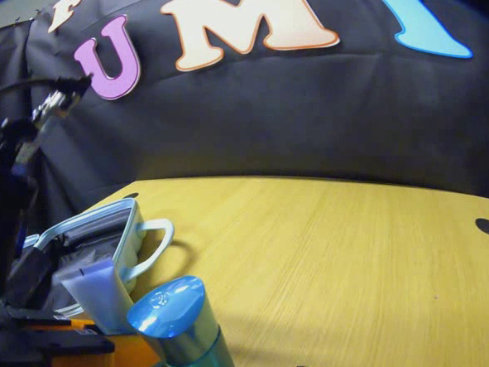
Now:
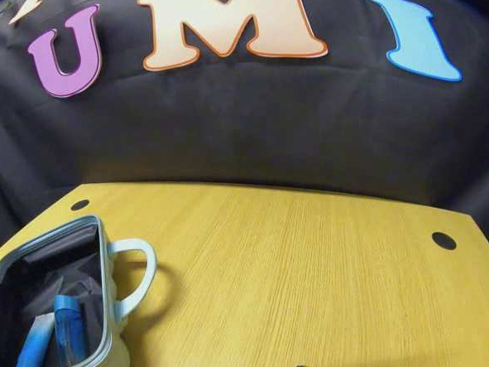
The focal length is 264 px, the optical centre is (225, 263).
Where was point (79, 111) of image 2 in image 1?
[127, 111]
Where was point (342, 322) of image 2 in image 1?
[356, 300]
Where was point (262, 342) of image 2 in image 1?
[262, 313]
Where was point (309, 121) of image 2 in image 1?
[335, 108]
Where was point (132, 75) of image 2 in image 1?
[169, 77]
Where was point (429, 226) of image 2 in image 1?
[471, 212]
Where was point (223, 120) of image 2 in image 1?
[255, 113]
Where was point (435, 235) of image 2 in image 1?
[479, 221]
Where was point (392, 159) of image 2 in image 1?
[425, 143]
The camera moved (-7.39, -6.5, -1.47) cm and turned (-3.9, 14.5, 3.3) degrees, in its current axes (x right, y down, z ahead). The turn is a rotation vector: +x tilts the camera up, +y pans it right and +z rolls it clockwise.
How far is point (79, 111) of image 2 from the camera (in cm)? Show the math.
Match in image 1: (127, 111)
Lens distortion: too large to triangulate
Depth ≈ 49.6 cm
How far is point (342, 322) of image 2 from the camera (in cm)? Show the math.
Match in image 1: (356, 300)
Lens distortion: too large to triangulate
Depth ≈ 30.8 cm
